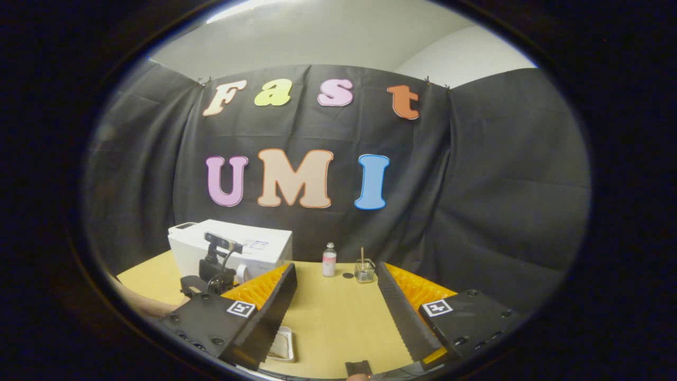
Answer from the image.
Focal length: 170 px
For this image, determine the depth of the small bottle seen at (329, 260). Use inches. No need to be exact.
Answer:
I'd say 27 in.
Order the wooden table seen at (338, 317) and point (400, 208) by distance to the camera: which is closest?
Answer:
Pretty sure it's the wooden table seen at (338, 317).
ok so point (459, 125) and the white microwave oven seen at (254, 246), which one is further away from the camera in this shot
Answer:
Point (459, 125).
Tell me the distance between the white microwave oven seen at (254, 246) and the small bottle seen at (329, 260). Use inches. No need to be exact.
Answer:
Roughly 14 in.
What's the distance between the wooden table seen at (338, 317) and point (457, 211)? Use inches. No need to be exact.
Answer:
Close to 29 in.
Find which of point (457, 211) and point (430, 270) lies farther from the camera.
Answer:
I'd go with point (430, 270).
